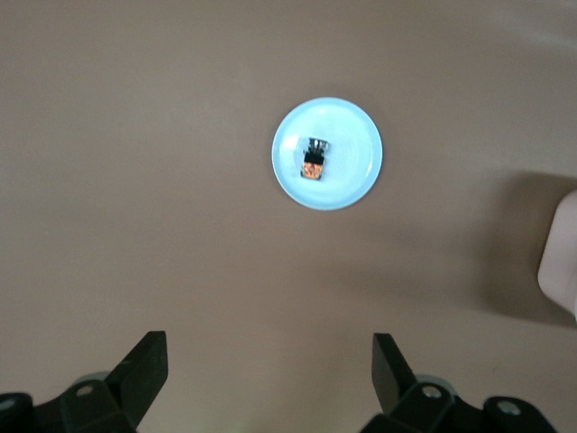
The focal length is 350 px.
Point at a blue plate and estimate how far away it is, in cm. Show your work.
Position in the image: (335, 121)
Edges: (327, 97), (327, 209)
Apparent span = 209 − 97 = 112 px
Real span ≈ 18.9 cm
Distance = focal length × real span / apparent span = 350 × 18.9 / 112 = 59.1 cm
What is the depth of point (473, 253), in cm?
61.7
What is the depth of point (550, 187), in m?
0.59
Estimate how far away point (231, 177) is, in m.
0.63
